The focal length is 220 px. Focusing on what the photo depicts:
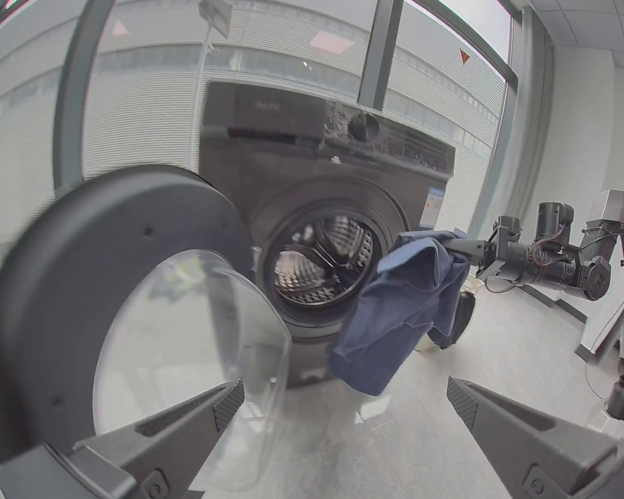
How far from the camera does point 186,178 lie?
0.627 ft

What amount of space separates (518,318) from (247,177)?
6.530ft

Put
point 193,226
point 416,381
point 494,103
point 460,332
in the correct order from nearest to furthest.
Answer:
point 193,226, point 416,381, point 460,332, point 494,103

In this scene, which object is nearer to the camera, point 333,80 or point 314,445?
point 314,445

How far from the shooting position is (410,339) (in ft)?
1.227

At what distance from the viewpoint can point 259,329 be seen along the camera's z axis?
315mm

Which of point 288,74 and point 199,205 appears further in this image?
point 288,74

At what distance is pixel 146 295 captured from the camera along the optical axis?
0.151 metres

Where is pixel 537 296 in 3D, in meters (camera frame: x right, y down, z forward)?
(2.347, 0.437, 1.523)

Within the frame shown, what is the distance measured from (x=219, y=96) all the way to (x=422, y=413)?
1024 millimetres

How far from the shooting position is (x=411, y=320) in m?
0.328

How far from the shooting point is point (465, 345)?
917 millimetres

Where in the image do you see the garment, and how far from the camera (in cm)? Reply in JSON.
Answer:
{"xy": [396, 312], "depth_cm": 30.0}

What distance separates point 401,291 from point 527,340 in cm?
153.4

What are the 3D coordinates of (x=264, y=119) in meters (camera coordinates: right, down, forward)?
(-0.084, -0.221, 0.345)

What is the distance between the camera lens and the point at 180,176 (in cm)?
18.5

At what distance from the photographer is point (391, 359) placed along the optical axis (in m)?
0.401

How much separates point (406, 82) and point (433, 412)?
175.3 centimetres
